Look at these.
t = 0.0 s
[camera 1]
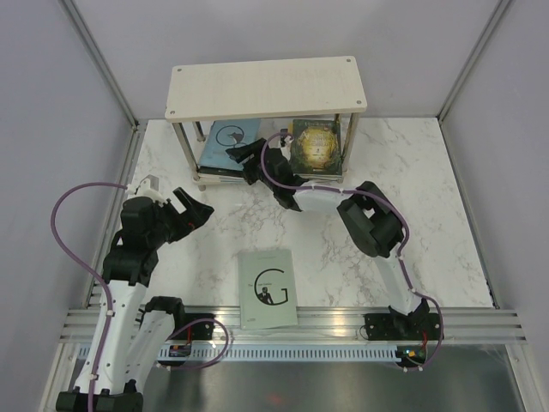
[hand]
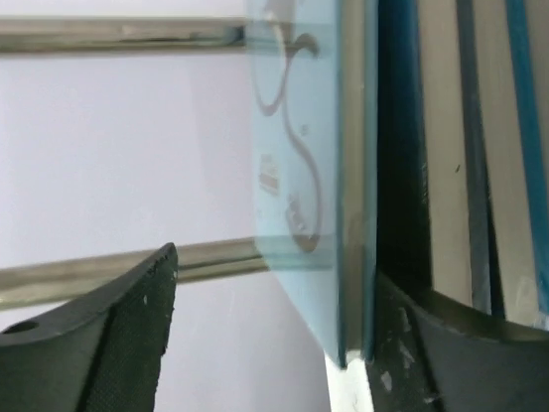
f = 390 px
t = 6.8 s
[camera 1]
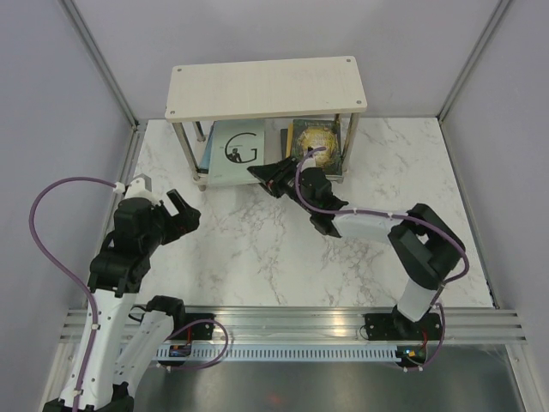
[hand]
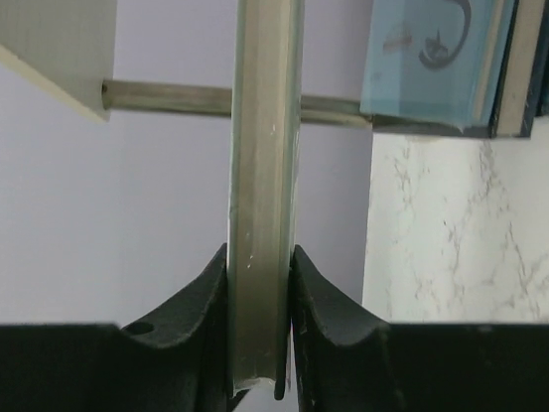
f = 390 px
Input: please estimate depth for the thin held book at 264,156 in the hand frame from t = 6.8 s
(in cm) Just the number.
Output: 10.5
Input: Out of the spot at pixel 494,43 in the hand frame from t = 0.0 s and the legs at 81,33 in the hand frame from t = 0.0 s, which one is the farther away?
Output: legs at 81,33 in the hand frame from t = 0.0 s
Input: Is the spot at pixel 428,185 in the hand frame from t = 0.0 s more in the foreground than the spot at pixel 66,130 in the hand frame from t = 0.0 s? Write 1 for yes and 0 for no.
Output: 1
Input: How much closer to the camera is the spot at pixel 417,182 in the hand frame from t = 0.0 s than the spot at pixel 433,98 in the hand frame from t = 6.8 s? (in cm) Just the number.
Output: 10.2
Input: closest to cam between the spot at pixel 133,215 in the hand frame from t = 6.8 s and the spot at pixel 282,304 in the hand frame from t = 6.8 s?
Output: spot at pixel 282,304 in the hand frame from t = 6.8 s
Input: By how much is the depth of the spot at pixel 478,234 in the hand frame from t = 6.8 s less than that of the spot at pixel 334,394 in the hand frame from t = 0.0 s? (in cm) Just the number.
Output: 15.1
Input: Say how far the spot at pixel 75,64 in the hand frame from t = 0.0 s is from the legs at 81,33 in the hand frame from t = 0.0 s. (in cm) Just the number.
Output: 35.9
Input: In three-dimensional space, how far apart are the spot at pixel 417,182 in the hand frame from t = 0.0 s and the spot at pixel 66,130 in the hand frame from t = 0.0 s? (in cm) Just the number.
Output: 55.5
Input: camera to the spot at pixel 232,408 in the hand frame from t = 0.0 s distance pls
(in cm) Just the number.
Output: 58.3
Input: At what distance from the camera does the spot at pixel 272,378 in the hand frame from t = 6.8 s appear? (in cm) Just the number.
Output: 11.0
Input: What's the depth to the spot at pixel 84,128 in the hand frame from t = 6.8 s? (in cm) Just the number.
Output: 61.1
